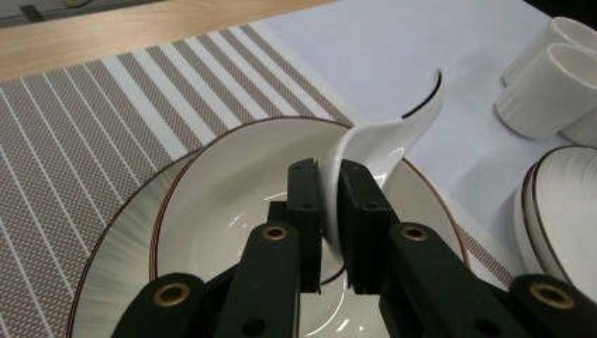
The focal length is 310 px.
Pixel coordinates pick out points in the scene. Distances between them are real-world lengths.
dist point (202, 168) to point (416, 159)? 18.3 centimeters
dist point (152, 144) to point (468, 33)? 40.9 centimeters
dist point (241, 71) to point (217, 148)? 15.5 centimeters
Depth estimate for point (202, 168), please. 11.9 centimeters
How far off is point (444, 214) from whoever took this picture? 12.6 centimeters
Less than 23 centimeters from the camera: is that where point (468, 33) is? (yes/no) No
